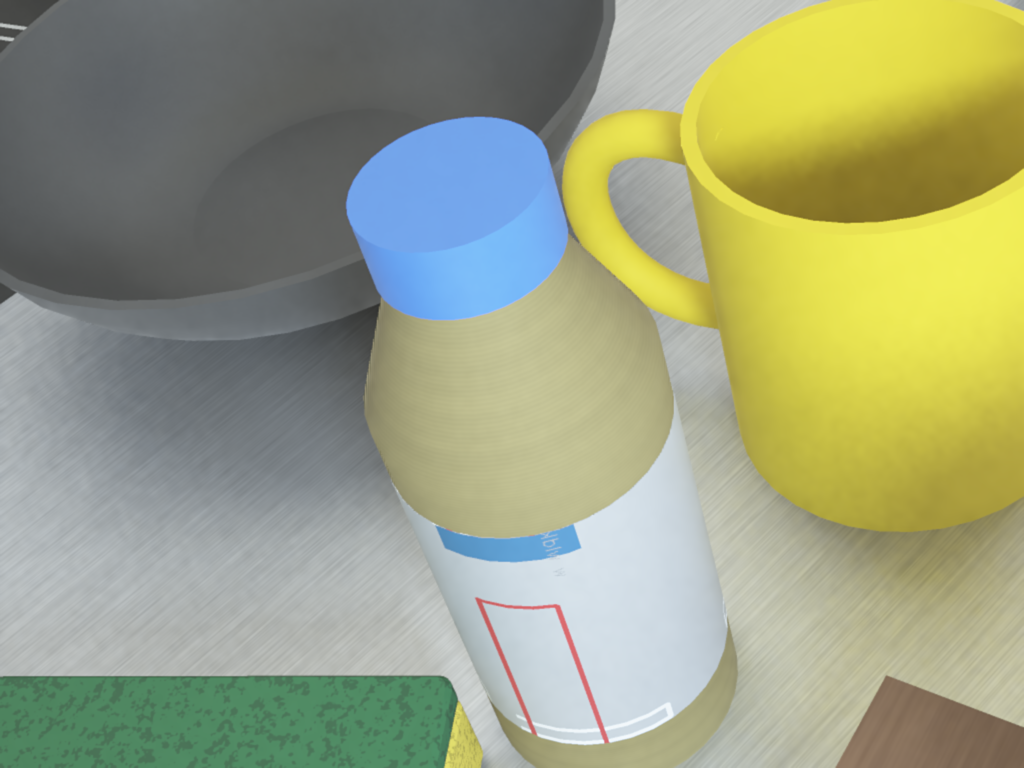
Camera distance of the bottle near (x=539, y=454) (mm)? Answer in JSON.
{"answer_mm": 238}
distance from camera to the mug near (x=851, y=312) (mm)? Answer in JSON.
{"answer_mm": 283}
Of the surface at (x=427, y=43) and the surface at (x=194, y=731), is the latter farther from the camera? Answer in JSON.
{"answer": false}
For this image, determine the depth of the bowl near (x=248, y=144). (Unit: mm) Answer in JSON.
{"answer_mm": 471}
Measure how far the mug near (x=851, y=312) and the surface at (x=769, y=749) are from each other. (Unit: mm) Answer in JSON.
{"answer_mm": 83}
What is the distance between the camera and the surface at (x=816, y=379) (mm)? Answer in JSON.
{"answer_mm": 300}
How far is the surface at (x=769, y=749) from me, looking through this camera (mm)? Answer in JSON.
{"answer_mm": 298}
